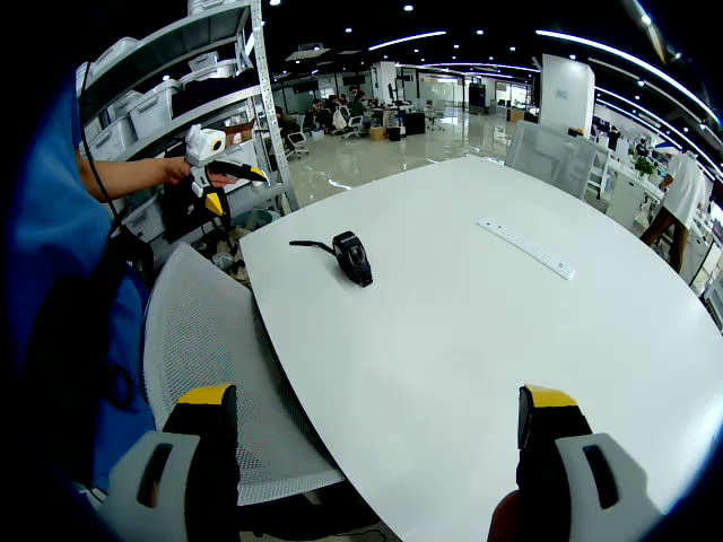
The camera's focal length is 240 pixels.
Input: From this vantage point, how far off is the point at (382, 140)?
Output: 430.1 centimeters
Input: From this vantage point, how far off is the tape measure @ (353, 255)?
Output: 45.0 centimeters
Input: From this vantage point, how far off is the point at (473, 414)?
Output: 27.3 centimeters
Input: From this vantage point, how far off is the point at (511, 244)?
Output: 51.8 centimeters
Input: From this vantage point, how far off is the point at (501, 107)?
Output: 466.3 centimeters
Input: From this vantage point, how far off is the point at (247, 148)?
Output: 110.2 centimeters
